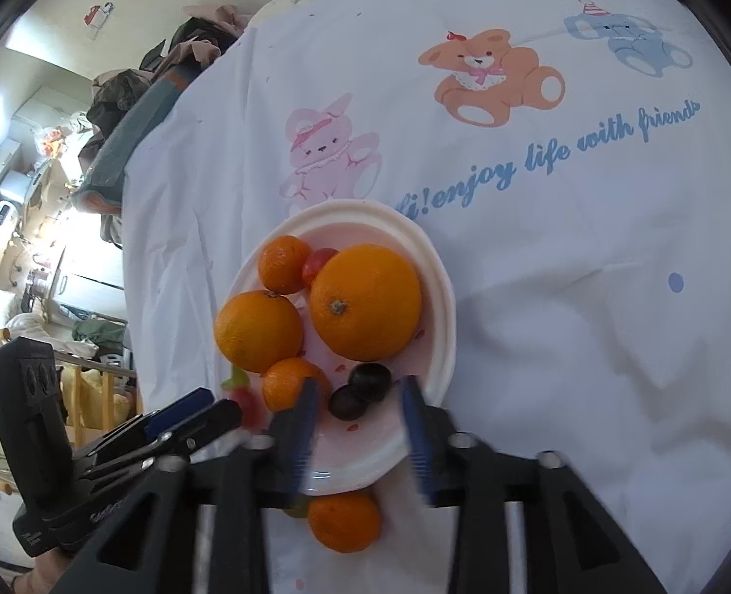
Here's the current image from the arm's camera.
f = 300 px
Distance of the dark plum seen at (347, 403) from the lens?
0.17 metres
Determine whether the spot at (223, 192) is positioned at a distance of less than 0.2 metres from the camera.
no
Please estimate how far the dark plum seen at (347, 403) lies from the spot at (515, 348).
0.10 metres
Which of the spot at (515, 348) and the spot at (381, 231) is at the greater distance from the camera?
the spot at (381, 231)
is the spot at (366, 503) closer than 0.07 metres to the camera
no
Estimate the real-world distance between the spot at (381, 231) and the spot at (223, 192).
0.24 metres
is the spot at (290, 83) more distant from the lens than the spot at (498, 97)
yes
